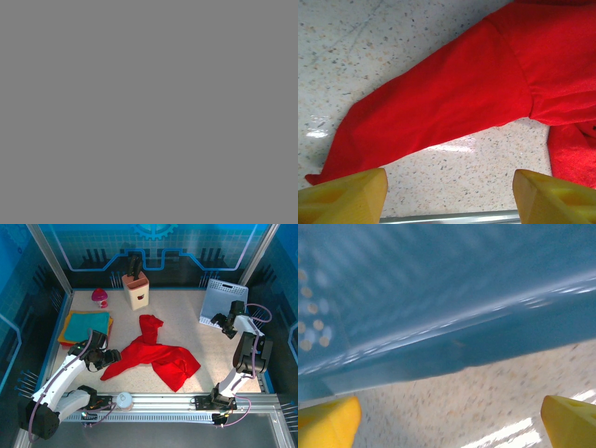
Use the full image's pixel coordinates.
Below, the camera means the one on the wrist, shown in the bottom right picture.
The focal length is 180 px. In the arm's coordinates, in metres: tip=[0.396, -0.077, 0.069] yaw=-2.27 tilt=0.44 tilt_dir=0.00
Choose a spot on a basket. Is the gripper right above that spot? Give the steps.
Basket: at (437, 294)
Where the gripper would land: (470, 372)
Error right in the picture ≈ -0.026 m
Error up in the picture ≈ 0.062 m
Picture right, in the arm's axes = (cos(yaw), sin(yaw)) = (cos(-2.27), sin(-2.27)) = (-0.644, -0.765)
Picture up, in the arm's axes = (-sin(yaw), cos(yaw)) = (0.765, -0.644)
Move = error right · picture right + error up · picture up = -0.026 · (-0.644, -0.765) + 0.062 · (0.765, -0.644) = (0.064, -0.020) m
Goal = tip + move = (0.396, -0.077) + (0.064, -0.020) = (0.460, -0.097) m
Length of the move = √(0.064² + (-0.020)²) = 0.067 m
Lined up (within 0.02 m)? 0.067 ≥ 0.02, so no
